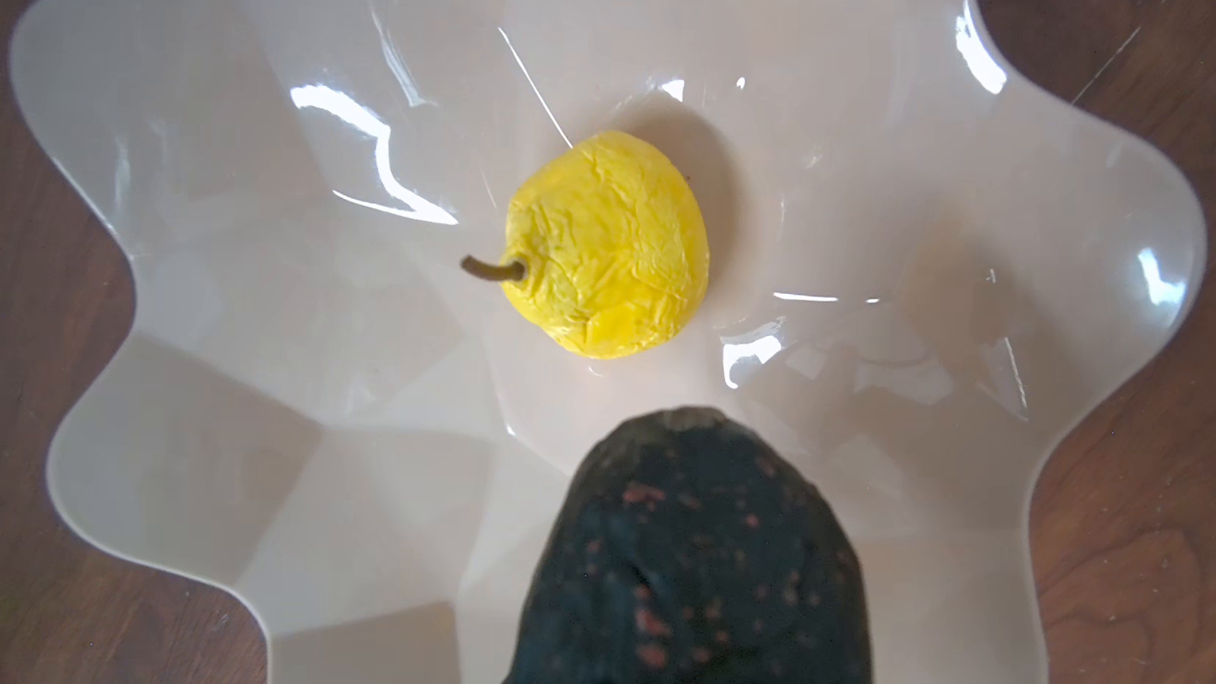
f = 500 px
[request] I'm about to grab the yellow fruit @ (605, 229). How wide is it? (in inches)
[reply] 1.9 in
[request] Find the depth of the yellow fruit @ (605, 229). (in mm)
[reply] 110 mm
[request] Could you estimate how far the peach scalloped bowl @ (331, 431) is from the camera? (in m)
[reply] 0.161 m
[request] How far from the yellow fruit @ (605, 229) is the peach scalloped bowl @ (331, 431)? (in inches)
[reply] 4.6 in
